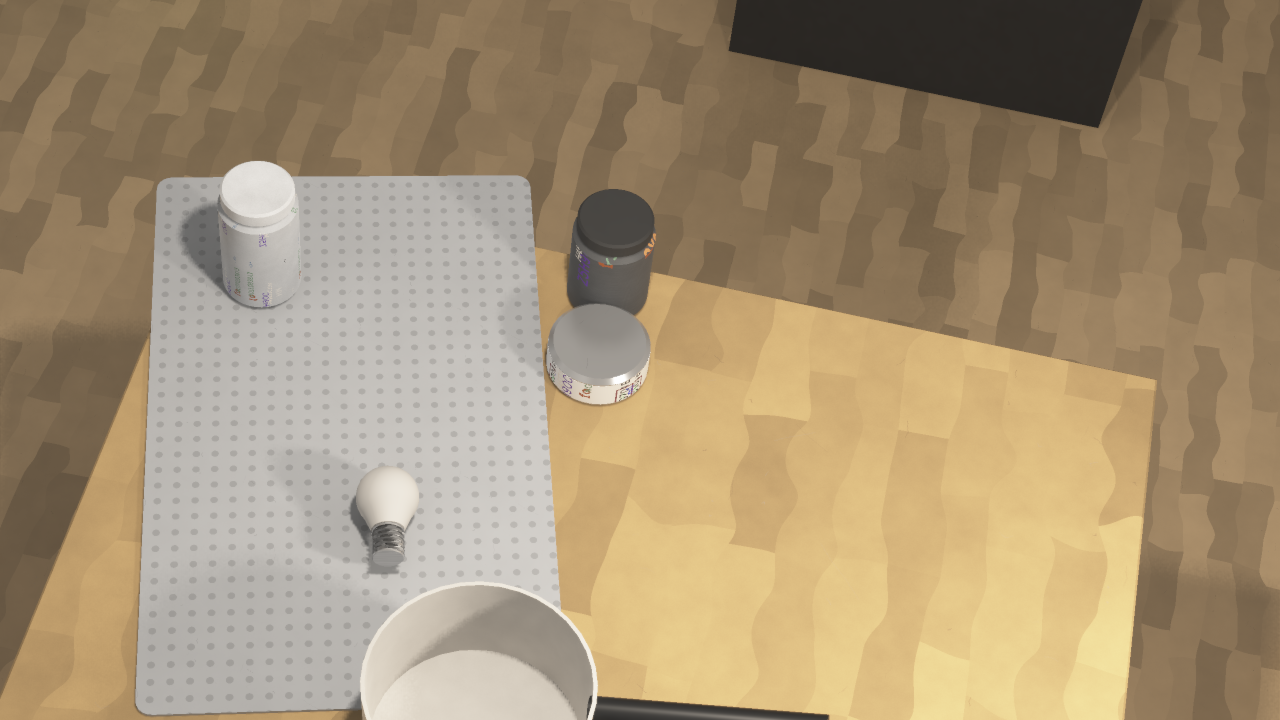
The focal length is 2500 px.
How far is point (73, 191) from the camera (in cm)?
296.8
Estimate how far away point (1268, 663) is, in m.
2.720
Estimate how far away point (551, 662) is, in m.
1.885
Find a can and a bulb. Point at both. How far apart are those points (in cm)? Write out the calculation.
Can: at (598, 353), depth ≈ 205.3 cm
Bulb: at (387, 511), depth ≈ 193.5 cm
Offset across the image ≈ 20.3 cm
Depth offset = 205.3 - 193.5 = 11.8 cm
Straight-line distance = √(offset across the image² + depth offset²) = √(20.3² + 11.8²) = 23.5 cm
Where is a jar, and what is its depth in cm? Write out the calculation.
Position in the image: (612, 251)
Opposite edges: (604, 303), (620, 190)
Size in the image = √((620 - 604)² + (303 - 190)²) = 114 px
Physical size ≈ 9.5 cm
Depth = focal length · physical size / size in the image = 2500 · 9.5 / 114 = 208.3 cm
